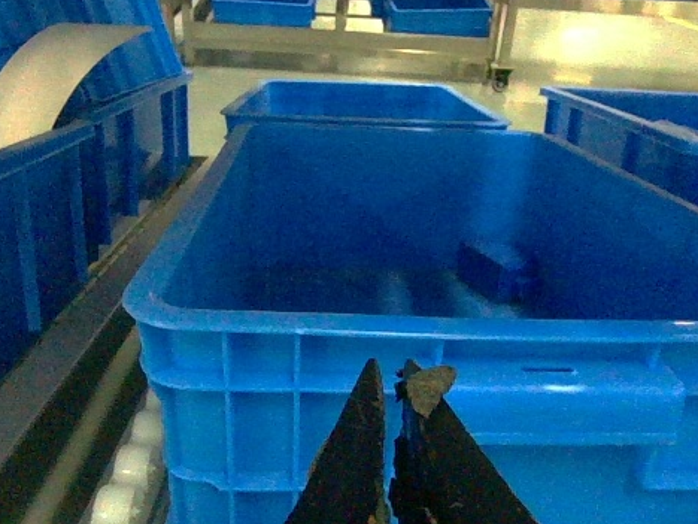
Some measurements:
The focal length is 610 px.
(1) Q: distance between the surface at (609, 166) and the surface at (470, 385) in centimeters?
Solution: about 34.3 cm
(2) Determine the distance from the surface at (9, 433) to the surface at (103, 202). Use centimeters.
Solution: about 32.8 cm
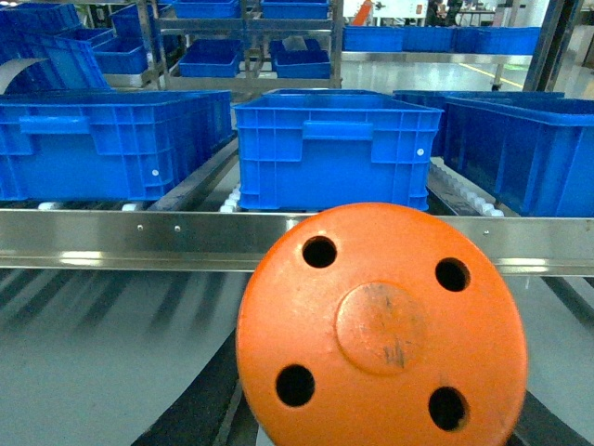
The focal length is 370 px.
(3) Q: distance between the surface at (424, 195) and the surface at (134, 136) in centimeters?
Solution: about 48.3 cm
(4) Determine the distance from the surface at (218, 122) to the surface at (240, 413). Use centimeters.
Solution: about 120.9 cm
